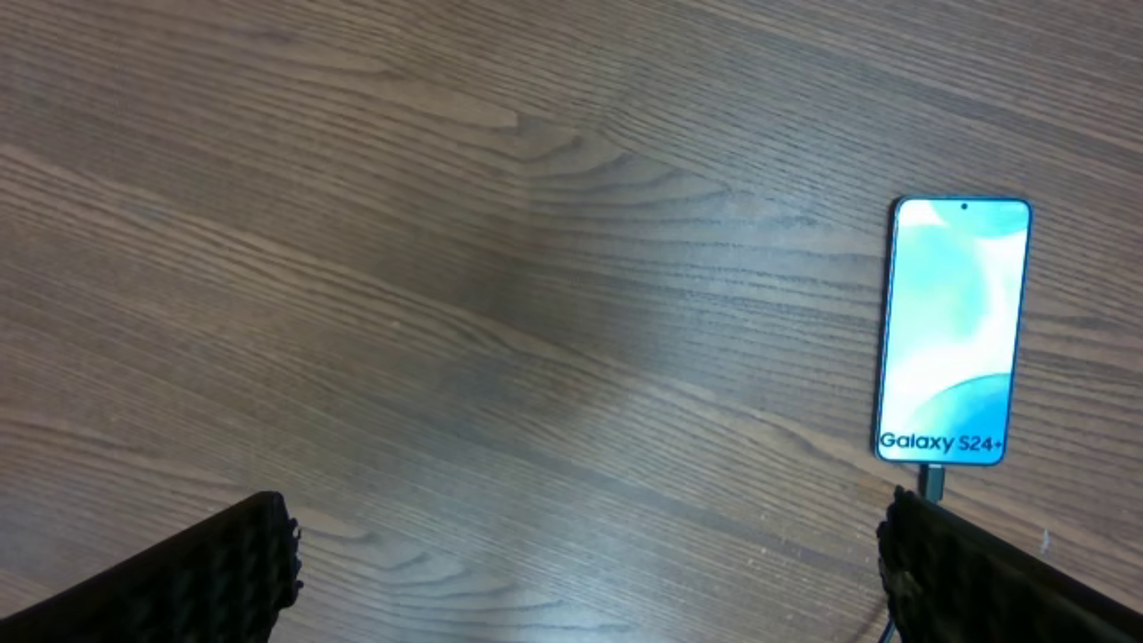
- Let me know whether the phone @ (x=961, y=234) exceeds 5 centimetres in width.
- Yes.
- Estimate the physical length of the phone @ (x=961, y=234) from the picture. No need to be exact. Use a full sentence.
- The estimated length of the phone @ (x=961, y=234) is 16 centimetres.
